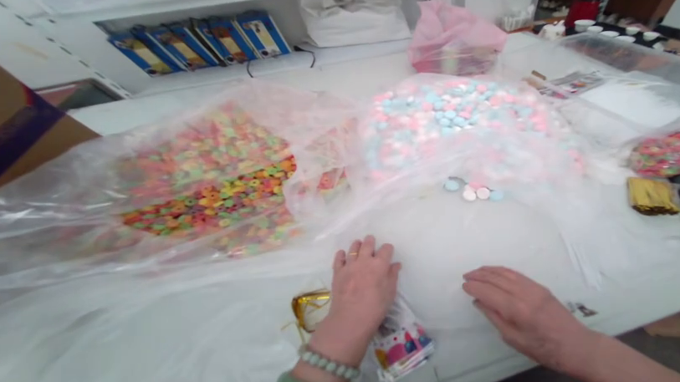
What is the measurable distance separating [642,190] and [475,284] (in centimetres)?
37.1

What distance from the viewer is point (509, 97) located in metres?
0.473

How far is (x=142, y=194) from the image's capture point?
0.575 metres

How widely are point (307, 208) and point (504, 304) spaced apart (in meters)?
0.341

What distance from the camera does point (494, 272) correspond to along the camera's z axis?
30.5 cm

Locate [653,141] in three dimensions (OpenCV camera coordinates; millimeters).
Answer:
(532, -102, 320)

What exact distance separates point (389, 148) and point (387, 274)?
0.299 m

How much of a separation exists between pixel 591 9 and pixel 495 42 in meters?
0.859

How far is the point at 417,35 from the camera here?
69.6cm

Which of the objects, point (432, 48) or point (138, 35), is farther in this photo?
point (138, 35)

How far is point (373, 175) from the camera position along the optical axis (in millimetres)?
541

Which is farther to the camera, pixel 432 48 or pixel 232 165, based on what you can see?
pixel 432 48

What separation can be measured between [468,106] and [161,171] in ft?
1.935

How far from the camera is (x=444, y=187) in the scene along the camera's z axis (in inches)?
18.49

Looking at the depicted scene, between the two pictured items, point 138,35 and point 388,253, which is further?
point 138,35

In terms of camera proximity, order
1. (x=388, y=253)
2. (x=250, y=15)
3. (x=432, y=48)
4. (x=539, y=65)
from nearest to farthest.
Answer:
1. (x=388, y=253)
2. (x=539, y=65)
3. (x=432, y=48)
4. (x=250, y=15)

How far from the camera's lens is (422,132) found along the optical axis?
0.505 metres

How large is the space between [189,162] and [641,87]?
38.86 inches

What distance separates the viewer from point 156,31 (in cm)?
104.9

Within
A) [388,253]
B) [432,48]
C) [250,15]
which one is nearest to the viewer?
[388,253]

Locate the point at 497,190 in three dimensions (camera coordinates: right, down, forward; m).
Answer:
(0.272, 0.004, 0.427)

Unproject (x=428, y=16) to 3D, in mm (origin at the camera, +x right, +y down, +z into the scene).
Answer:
(241, -683, 660)

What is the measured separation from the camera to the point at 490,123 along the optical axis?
0.454 meters
